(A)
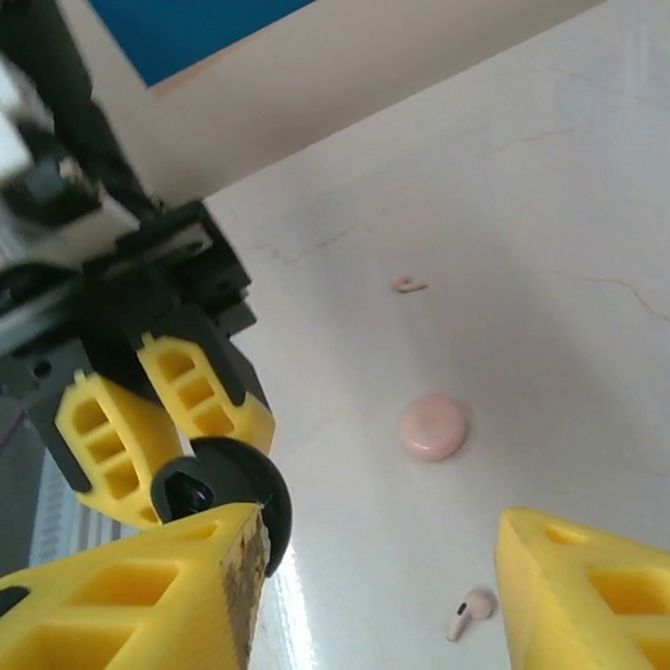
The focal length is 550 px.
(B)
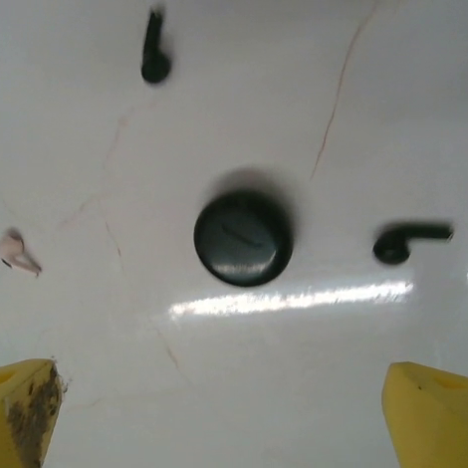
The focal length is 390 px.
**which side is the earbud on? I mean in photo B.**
left

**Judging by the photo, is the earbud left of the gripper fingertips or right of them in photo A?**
right

